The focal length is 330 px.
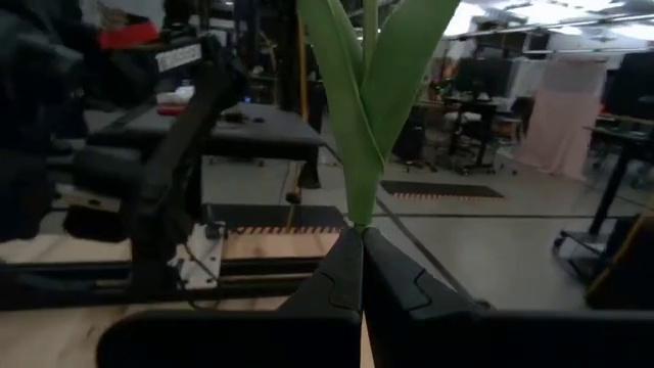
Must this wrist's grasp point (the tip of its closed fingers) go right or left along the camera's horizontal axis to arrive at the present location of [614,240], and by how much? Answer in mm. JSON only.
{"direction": "right", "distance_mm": 1555}

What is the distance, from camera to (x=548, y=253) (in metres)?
2.526

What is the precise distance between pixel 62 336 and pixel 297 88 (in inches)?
36.90

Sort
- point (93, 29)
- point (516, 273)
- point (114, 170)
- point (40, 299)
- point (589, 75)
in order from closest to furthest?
point (114, 170), point (93, 29), point (40, 299), point (516, 273), point (589, 75)

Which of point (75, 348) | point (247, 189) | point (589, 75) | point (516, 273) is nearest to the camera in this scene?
point (75, 348)

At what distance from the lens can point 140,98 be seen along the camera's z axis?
12.60 inches

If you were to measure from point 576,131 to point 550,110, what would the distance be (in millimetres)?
430

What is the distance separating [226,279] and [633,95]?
287.5 centimetres

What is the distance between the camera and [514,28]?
4.817 metres

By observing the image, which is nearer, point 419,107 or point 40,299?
point 40,299

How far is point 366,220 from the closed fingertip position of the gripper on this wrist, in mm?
9

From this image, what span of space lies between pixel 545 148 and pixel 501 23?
1959mm

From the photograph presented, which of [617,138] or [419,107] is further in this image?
[419,107]

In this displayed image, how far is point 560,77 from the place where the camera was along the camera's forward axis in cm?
442.1

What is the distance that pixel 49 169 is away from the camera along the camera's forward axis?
201 mm

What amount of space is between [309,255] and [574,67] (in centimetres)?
525.0

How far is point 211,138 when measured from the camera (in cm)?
74.4

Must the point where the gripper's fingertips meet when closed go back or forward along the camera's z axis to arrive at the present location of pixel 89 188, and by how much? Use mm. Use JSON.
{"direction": "forward", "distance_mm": 104}

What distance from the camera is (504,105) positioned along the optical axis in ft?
14.278

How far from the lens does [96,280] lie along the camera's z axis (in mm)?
430

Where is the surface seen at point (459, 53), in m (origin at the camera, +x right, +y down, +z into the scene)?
(1.988, -2.019, 5.056)

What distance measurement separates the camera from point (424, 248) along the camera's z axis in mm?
2373

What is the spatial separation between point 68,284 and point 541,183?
4.971 meters

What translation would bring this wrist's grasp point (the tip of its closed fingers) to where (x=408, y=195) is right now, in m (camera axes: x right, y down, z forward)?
(0.777, 0.085, 3.218)

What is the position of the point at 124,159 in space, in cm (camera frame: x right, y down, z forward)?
(-13.9, -1.7, 22.2)

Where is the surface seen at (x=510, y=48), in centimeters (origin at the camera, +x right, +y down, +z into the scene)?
(269.1, -203.7, 489.6)
